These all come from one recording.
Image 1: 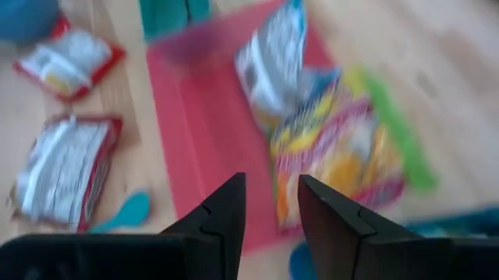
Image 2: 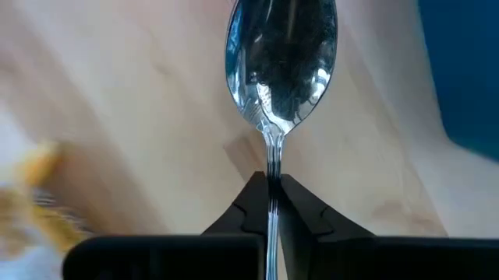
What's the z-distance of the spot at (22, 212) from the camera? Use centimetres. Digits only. 12
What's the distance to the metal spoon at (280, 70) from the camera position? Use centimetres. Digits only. 9
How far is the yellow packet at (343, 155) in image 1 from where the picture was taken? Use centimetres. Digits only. 19
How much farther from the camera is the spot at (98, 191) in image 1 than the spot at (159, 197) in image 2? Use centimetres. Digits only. 16
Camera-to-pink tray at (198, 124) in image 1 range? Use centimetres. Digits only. 32
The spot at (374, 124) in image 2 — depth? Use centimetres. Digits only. 14
